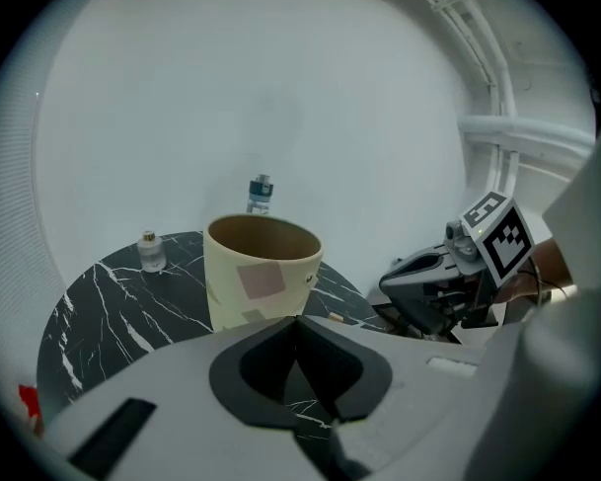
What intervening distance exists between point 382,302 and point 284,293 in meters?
1.610

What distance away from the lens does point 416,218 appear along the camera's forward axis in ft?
3.396

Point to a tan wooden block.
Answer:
(337, 316)

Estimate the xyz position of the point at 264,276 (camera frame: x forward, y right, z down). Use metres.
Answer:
(0.147, -0.036, 0.036)

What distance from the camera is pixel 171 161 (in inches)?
19.35

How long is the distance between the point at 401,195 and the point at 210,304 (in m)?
1.168

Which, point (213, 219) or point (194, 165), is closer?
point (213, 219)

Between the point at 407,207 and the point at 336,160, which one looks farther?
the point at 407,207

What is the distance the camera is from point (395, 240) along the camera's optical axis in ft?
3.461

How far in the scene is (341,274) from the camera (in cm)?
103.2

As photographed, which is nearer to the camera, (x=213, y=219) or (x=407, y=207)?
(x=213, y=219)

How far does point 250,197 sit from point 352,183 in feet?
1.992

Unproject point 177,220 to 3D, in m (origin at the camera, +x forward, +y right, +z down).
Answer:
(0.601, -0.605, -0.097)

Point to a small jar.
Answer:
[152, 252]

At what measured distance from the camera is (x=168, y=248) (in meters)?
0.386

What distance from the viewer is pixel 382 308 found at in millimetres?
1420

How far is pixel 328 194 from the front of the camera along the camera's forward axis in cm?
76.9

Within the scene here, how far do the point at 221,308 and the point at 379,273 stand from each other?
126.1 cm

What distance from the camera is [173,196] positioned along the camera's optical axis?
554 millimetres
